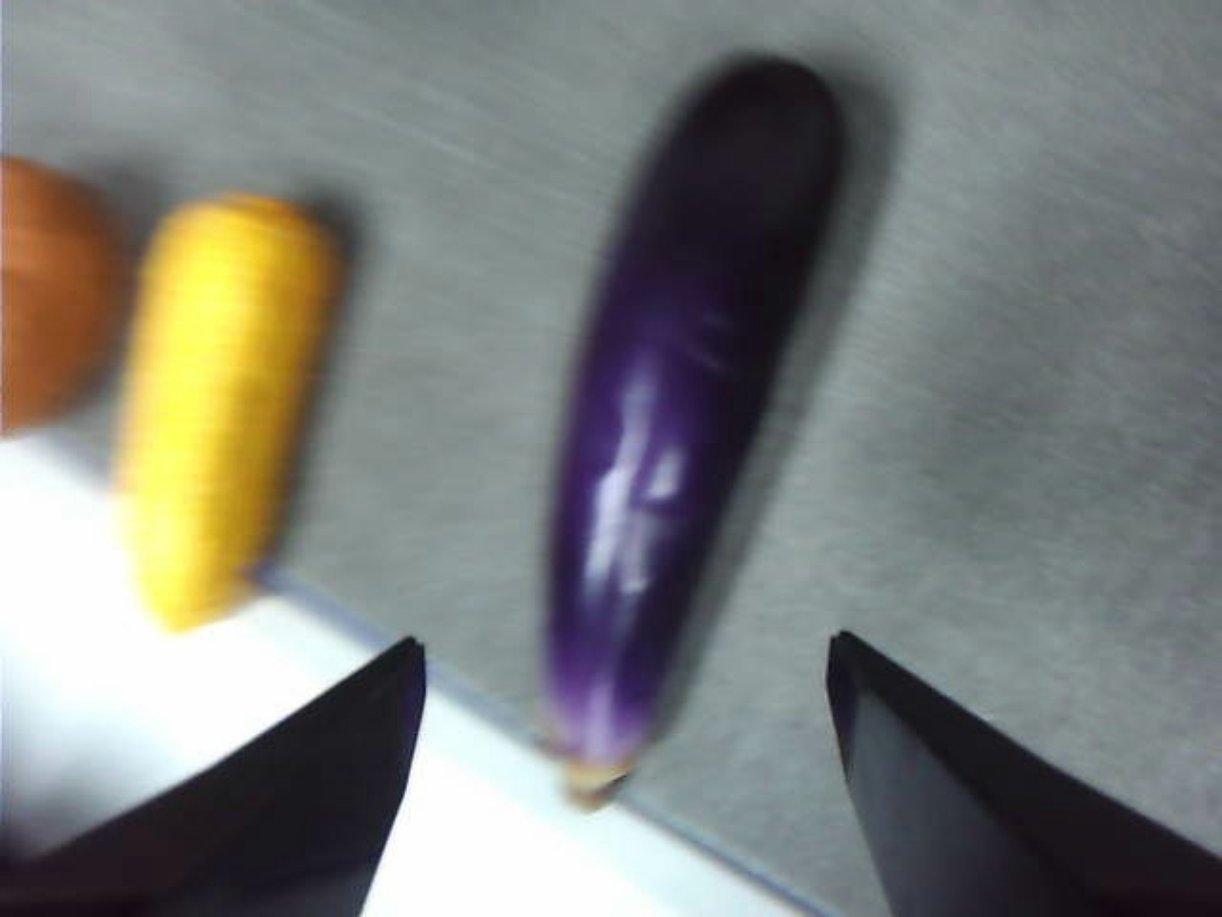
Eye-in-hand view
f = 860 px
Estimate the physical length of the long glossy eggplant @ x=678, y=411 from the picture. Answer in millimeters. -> 173 millimetres
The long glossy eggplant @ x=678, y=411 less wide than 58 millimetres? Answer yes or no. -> yes
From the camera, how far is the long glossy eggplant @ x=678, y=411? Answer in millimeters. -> 199 millimetres
